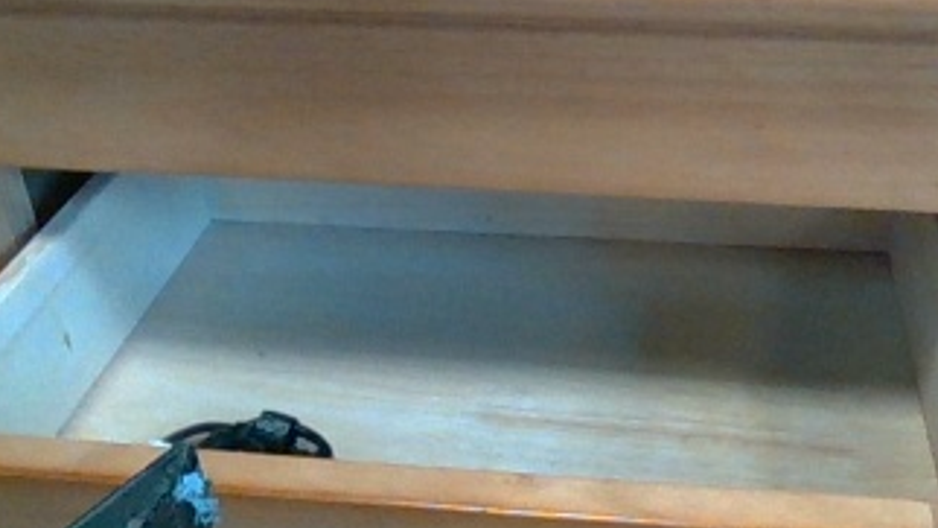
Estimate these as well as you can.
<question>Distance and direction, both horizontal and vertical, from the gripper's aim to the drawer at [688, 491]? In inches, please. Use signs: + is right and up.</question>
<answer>[0.8, -4.8]</answer>
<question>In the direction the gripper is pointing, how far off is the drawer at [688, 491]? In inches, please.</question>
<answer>4.9</answer>
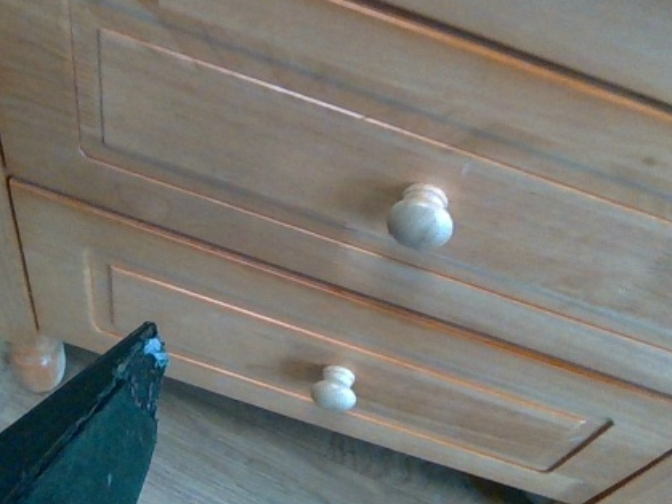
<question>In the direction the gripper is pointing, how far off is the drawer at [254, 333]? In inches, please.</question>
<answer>7.4</answer>
